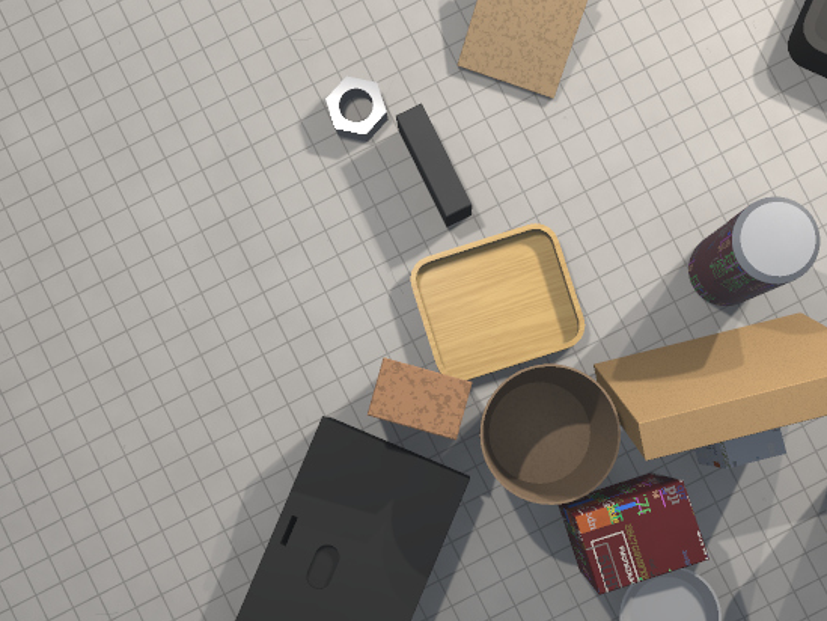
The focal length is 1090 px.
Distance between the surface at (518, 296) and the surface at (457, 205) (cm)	8
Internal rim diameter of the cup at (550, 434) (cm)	9
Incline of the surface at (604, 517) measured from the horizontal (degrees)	0
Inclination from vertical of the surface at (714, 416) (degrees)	71
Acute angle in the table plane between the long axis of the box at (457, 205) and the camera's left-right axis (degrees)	64
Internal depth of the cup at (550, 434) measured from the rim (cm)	9
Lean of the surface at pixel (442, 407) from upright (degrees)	90
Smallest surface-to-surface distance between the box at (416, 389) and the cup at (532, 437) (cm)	1
